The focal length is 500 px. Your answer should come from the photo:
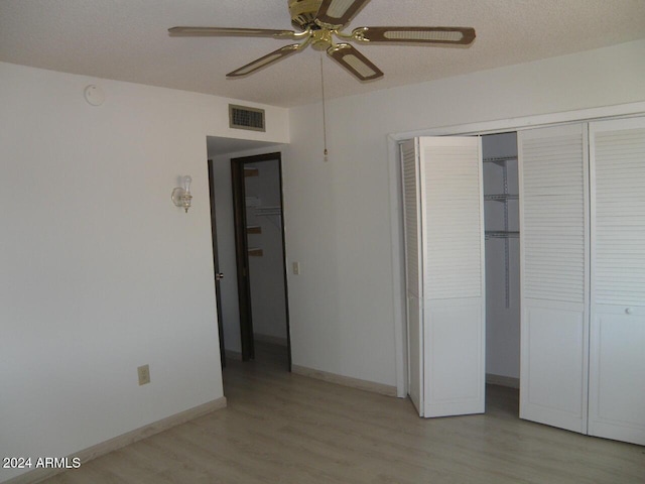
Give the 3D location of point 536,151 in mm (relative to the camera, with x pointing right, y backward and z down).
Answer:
(1383, -3201, -583)

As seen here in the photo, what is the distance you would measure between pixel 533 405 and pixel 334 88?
8.75ft

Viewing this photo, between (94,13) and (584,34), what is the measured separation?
2.50 metres

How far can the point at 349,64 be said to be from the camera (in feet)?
7.17

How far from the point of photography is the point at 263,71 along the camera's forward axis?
320cm

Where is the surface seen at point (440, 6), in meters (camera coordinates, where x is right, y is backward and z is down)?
(0.54, -2.25, -1.07)

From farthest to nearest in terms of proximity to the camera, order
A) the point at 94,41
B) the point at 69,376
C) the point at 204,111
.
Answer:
the point at 204,111
the point at 69,376
the point at 94,41

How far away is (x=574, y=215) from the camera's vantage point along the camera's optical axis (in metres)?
3.07

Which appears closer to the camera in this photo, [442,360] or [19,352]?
[19,352]

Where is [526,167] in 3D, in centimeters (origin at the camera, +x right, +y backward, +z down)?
(133, -324, -48)

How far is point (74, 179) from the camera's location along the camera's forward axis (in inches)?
120

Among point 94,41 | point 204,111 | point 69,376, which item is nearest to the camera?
point 94,41

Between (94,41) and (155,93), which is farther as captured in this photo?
(155,93)

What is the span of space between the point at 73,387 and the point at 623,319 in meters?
3.36

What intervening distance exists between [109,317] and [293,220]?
6.10 ft

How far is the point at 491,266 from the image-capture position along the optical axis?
4137mm

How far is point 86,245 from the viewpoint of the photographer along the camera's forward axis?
10.2ft

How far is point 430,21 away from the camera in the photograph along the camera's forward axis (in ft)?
7.98

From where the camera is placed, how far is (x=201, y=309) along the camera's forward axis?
3.81 m

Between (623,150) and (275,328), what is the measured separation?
396 cm

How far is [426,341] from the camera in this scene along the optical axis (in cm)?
349

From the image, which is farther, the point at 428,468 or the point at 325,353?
the point at 325,353

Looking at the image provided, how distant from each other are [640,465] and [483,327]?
3.82 feet
